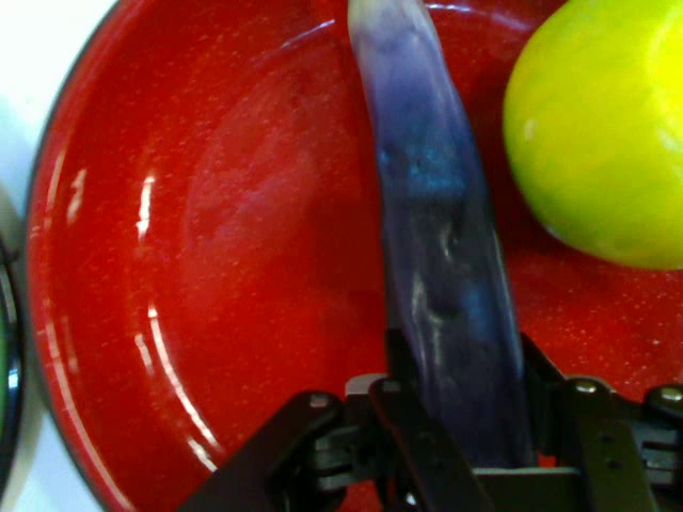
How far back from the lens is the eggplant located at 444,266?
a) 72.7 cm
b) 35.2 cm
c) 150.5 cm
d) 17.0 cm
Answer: d
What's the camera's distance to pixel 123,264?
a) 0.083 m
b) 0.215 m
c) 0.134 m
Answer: b
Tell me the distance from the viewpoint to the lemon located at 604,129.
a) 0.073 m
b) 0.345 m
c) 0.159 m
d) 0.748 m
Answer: c
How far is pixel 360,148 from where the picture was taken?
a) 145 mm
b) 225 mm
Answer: b
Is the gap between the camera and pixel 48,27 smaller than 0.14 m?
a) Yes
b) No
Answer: b
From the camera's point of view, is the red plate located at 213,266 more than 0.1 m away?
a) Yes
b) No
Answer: a
